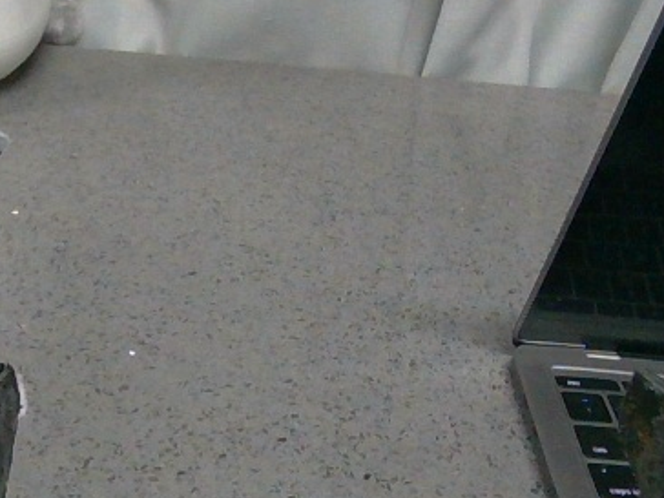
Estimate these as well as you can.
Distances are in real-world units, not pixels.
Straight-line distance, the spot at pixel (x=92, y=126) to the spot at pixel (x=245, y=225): 171 millimetres.
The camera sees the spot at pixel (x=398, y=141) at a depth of 546 millimetres.
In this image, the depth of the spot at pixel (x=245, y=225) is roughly 424 millimetres.
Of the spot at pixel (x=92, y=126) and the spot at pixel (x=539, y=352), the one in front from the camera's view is the spot at pixel (x=539, y=352).
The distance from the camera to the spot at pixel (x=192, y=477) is 270 millimetres.
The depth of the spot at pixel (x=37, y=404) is 289 millimetres.
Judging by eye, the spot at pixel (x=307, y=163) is 502 millimetres from the camera.
